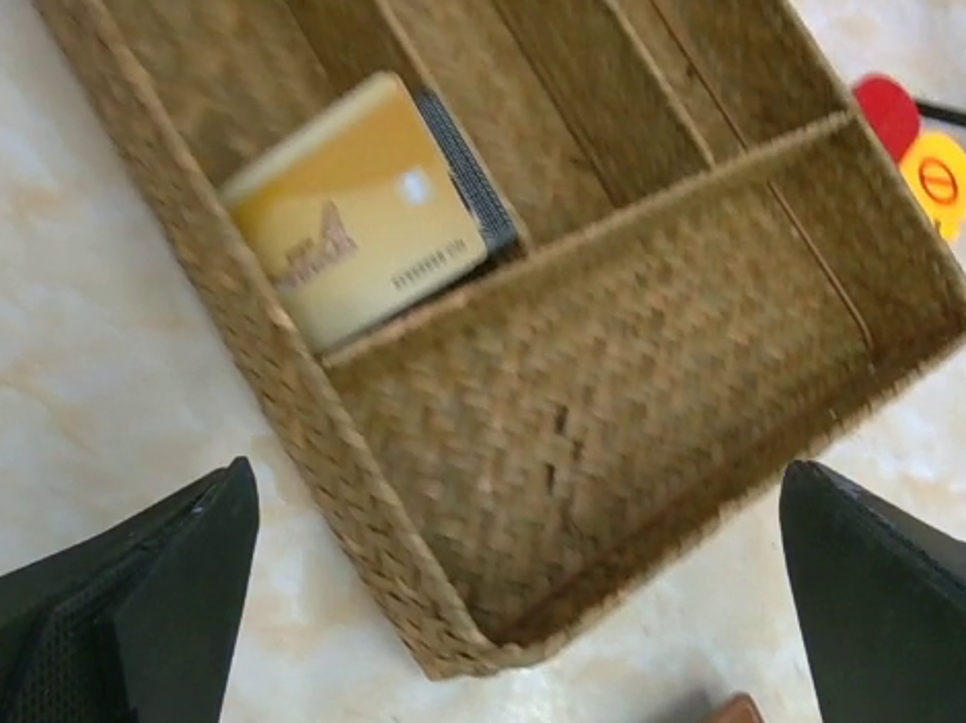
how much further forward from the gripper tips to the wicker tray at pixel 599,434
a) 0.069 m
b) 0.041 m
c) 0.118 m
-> c)
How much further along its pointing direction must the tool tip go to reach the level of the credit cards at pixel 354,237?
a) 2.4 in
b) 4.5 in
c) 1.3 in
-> b)
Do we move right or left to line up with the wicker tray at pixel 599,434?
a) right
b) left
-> a)
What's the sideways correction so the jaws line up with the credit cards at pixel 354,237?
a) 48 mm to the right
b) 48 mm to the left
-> b)
